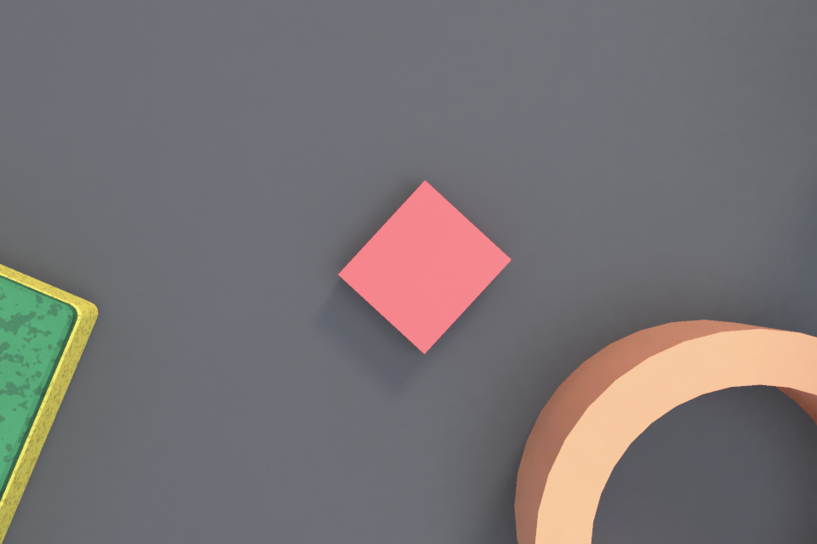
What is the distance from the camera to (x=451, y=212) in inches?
11.22

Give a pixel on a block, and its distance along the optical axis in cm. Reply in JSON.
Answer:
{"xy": [425, 267], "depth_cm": 28.5}

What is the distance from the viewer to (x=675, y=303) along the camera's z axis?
301 mm

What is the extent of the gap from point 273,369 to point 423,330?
0.044 metres

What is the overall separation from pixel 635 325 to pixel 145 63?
0.490 feet

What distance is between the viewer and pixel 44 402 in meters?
0.283

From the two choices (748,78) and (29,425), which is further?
(748,78)

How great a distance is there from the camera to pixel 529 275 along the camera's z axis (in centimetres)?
30.1

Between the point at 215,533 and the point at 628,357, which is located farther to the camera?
the point at 215,533

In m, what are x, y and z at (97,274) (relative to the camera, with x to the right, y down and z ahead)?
(-0.084, 0.001, 0.301)

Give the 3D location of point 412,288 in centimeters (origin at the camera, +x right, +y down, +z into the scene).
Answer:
(0.1, 0.4, 28.5)

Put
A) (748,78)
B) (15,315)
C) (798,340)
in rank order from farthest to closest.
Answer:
(748,78)
(15,315)
(798,340)

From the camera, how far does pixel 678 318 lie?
0.986 ft

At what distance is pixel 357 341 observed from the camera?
11.83 inches

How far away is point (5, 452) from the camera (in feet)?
0.903

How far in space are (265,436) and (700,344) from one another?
118mm

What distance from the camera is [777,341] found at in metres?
0.253

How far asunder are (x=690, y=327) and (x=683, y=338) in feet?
0.065
